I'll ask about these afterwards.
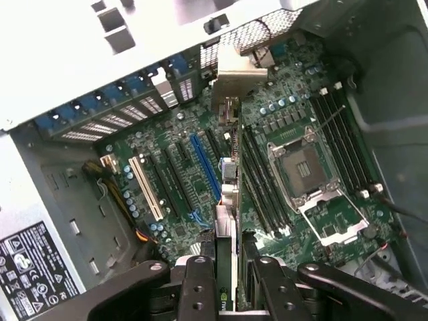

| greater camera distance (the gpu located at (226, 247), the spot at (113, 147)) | The spot at (113, 147). |
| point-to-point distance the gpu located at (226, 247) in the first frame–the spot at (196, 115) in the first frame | 230 mm. |
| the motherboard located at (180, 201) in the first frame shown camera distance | 343 mm. |
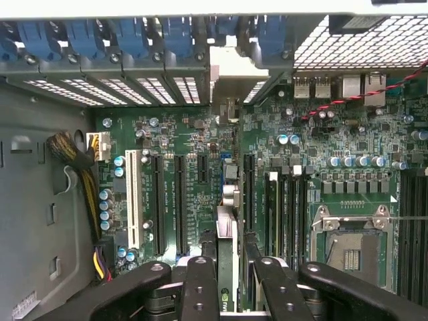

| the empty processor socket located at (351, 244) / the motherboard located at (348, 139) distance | 95 mm. |
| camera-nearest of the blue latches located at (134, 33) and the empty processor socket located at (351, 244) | The blue latches. |
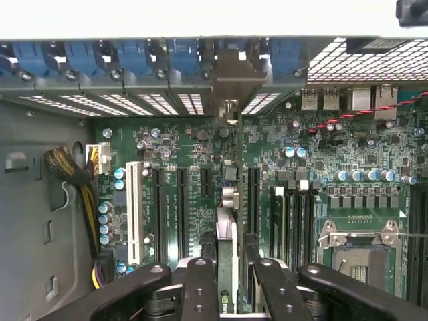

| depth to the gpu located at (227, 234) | 138 mm. |
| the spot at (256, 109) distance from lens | 188 mm. |
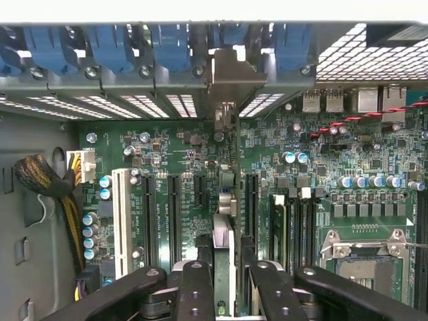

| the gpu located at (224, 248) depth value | 136 mm. |
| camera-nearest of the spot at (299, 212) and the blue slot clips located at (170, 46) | The blue slot clips located at (170, 46). |
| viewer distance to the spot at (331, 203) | 214 mm. |
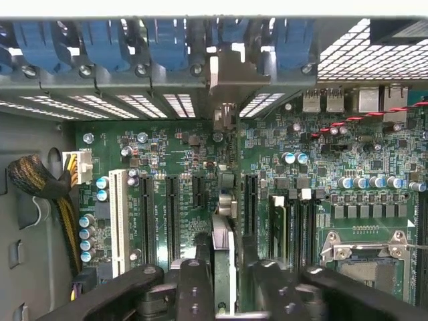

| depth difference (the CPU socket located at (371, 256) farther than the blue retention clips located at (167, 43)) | 131 mm. |
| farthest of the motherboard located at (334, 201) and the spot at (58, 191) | The motherboard located at (334, 201). |
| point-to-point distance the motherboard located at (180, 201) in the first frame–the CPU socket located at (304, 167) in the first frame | 169 mm. |
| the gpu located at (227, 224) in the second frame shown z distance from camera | 144 mm. |
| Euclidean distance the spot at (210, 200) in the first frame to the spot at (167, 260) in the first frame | 96 mm. |
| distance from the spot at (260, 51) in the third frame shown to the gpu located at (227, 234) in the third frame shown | 90 mm. |
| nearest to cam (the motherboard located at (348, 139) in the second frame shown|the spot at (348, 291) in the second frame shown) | The spot at (348, 291) in the second frame shown. |
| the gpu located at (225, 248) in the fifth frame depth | 133 mm. |
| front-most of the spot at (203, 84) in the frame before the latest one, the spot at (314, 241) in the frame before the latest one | The spot at (203, 84) in the frame before the latest one. |
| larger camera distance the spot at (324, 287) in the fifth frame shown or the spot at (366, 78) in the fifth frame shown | The spot at (366, 78) in the fifth frame shown. |
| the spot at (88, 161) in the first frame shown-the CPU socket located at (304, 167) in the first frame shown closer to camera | The spot at (88, 161) in the first frame shown. |
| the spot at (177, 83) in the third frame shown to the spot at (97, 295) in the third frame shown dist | 88 mm. |
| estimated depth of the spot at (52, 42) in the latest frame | 81 mm. |
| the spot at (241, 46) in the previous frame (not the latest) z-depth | 95 mm. |
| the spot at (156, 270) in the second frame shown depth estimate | 99 mm. |
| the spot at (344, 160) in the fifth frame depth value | 210 mm. |
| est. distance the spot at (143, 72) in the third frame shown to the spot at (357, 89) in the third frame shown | 163 mm. |
